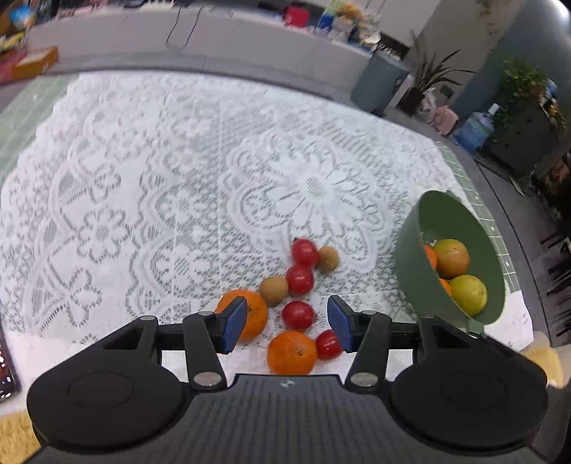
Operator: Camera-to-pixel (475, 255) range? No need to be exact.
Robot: 349 mm.
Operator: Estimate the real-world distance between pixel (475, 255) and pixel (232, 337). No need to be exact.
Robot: 406 mm.
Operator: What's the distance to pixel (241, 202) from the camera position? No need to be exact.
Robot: 311 mm.
